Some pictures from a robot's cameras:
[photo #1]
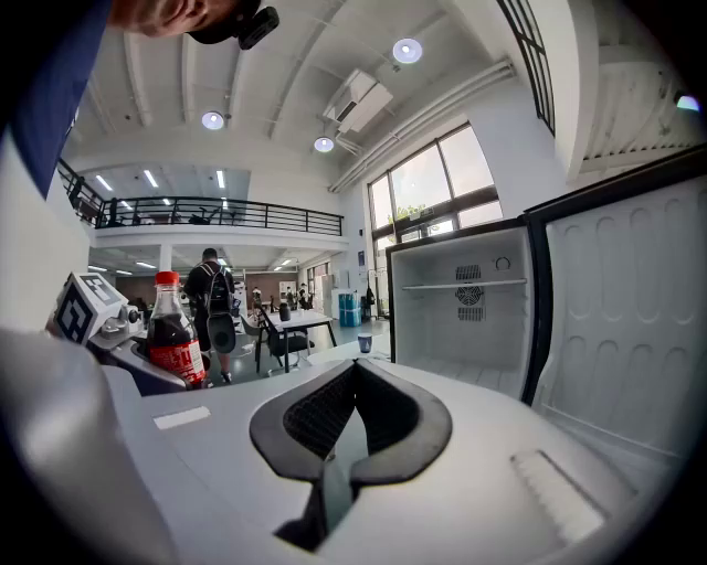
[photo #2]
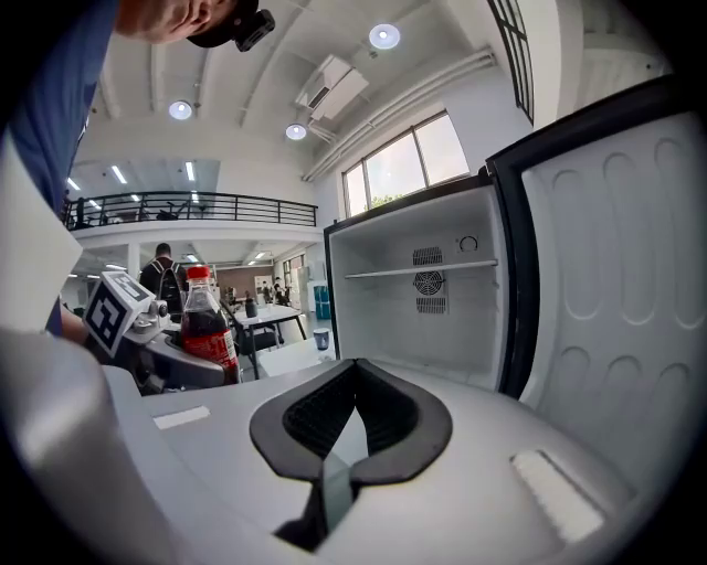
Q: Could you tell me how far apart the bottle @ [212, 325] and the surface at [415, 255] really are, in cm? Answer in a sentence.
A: The distance separating the bottle @ [212, 325] and the surface at [415, 255] is roughly 52 cm.
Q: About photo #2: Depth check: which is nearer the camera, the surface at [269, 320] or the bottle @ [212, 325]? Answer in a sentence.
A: Comparing the surface at [269, 320] and the bottle @ [212, 325], the smaller distance from the camera belongs to the bottle @ [212, 325].
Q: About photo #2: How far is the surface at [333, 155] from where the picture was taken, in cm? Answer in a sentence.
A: The z-distance from the camera to the surface at [333, 155] is 428 cm.
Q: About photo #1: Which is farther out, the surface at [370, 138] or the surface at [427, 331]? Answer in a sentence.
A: Between the surface at [370, 138] and the surface at [427, 331], the more distant from the lens is the surface at [370, 138].
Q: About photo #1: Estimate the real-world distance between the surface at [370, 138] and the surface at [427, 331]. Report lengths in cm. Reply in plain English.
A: Straight-line distance, the surface at [370, 138] to the surface at [427, 331]: 541 cm.
